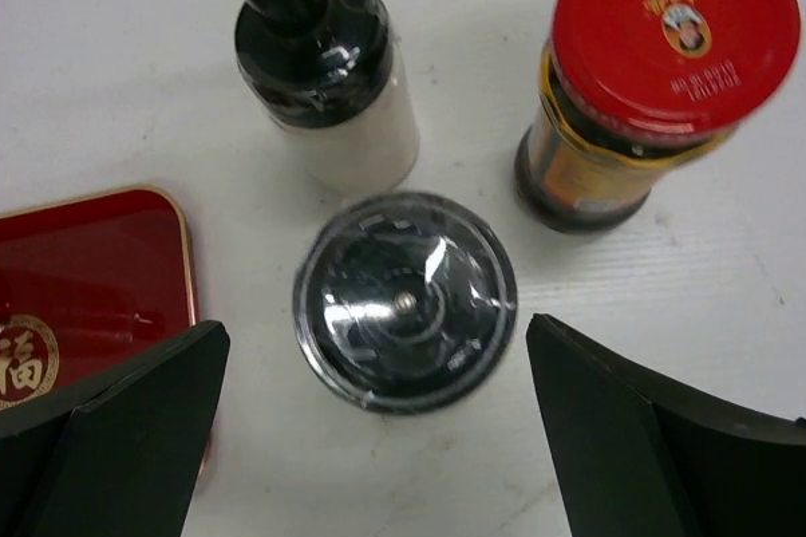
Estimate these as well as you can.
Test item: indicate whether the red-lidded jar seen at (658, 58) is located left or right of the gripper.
right

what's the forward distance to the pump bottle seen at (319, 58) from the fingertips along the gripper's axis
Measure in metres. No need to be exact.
About 0.09 metres along the axis.

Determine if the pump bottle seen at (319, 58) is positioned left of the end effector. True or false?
True.

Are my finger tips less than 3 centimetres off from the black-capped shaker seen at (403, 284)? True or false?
True.

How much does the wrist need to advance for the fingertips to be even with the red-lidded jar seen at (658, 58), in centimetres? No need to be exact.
Still 5 centimetres.

